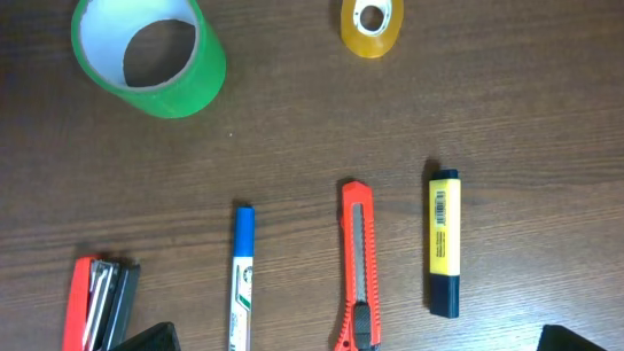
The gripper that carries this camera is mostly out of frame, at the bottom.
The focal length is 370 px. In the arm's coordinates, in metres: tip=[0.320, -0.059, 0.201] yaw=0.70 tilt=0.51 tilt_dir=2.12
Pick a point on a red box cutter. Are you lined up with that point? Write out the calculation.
Red box cutter: pixel (358, 343)
Where the gripper would land: (340, 266)
Gap right in the image ≈ 0.014 m
Gap up in the image ≈ -0.058 m
Image right, in the arm's axes = (cos(yaw), sin(yaw)) = (cos(0.70), sin(0.70)) = (0.765, 0.644)
Image up, in the arm's axes = (-sin(yaw), cos(yaw)) = (-0.644, 0.765)
Move = gap right × image right + gap up × image up = 0.014 × (0.765, 0.644) + (-0.058) × (-0.644, 0.765) = (0.048, -0.035) m
Goal = tip + move = (0.320, -0.059) + (0.048, -0.035) = (0.368, -0.094) m
Length of the move = √(0.048² + (-0.035)²) = 0.059 m
Lined up (within 0.02 m)? 0.059 ≥ 0.02, so no
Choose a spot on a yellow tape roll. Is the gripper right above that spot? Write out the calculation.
Yellow tape roll: pixel (368, 41)
Where the gripper would land: (340, 266)
Gap right in the image ≈ 0.020 m
Gap up in the image ≈ 0.182 m
Image right, in the arm's axes = (cos(yaw), sin(yaw)) = (cos(0.70), sin(0.70)) = (0.765, 0.644)
Image up, in the arm's axes = (-sin(yaw), cos(yaw)) = (-0.644, 0.765)
Move = gap right × image right + gap up × image up = 0.020 × (0.765, 0.644) + 0.182 × (-0.644, 0.765) = (-0.102, 0.152) m
Goal = tip + move = (0.320, -0.059) + (-0.102, 0.152) = (0.218, 0.093) m
Length of the move = √((-0.102)² + 0.152²) = 0.183 m
Lined up (within 0.02 m)? 0.183 ≥ 0.02, so no
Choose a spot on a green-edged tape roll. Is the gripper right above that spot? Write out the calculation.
Green-edged tape roll: pixel (108, 21)
Where the gripper would land: (340, 266)
Gap right in the image ≈ -0.174 m
Gap up in the image ≈ 0.182 m
Image right, in the arm's axes = (cos(yaw), sin(yaw)) = (cos(0.70), sin(0.70)) = (0.765, 0.644)
Image up, in the arm's axes = (-sin(yaw), cos(yaw)) = (-0.644, 0.765)
Move = gap right × image right + gap up × image up = -0.174 × (0.765, 0.644) + 0.182 × (-0.644, 0.765) = (-0.250, 0.027) m
Goal = tip + move = (0.320, -0.059) + (-0.250, 0.027) = (0.070, -0.032) m
Length of the move = √((-0.250)² + 0.027²) = 0.251 m
Lined up (within 0.02 m)? 0.251 ≥ 0.02, so no
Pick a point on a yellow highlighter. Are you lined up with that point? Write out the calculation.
Yellow highlighter: pixel (445, 185)
Where the gripper would land: (340, 266)
Gap right in the image ≈ 0.081 m
Gap up in the image ≈ 0.065 m
Image right, in the arm's axes = (cos(yaw), sin(yaw)) = (cos(0.70), sin(0.70)) = (0.765, 0.644)
Image up, in the arm's axes = (-sin(yaw), cos(yaw)) = (-0.644, 0.765)
Move = gap right × image right + gap up × image up = 0.081 × (0.765, 0.644) + 0.065 × (-0.644, 0.765) = (0.020, 0.102) m
Goal = tip + move = (0.320, -0.059) + (0.020, 0.102) = (0.340, 0.043) m
Length of the move = √(0.020² + 0.102²) = 0.104 m
Lined up (within 0.02 m)? 0.104 ≥ 0.02, so no
